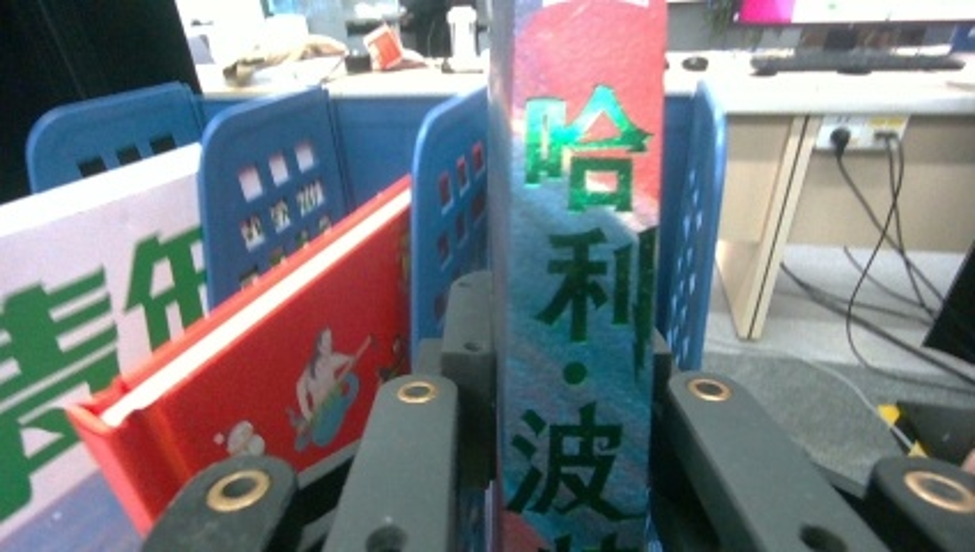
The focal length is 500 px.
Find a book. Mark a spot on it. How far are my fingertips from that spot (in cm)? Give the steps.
Where the fingertips would meet: pixel (526, 306), depth: about 11.2 cm
Book: pixel (258, 385), depth: about 10.8 cm
Forward = object depth - fingertip depth = 10.8 - 11.2 = -0.4 cm
Right of the fingertips: about -5.8 cm
Down from the fingertips: about 1.7 cm
Straight-line distance = sqrt(forward^2 + right^2 + down^2) = sqrt((-0.4)^2 + (-5.8)^2 + 1.7^2) = 6.1 cm
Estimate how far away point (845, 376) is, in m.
1.353
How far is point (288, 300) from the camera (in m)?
0.113
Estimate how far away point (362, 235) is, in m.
0.141
